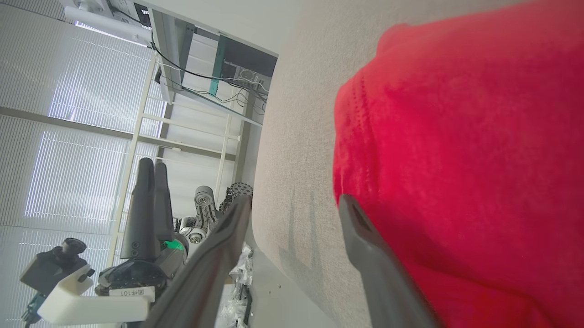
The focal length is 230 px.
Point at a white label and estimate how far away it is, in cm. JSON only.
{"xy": [144, 292], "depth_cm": 15.7}
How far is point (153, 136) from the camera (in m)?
2.219
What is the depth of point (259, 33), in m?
0.779
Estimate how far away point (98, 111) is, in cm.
202.8
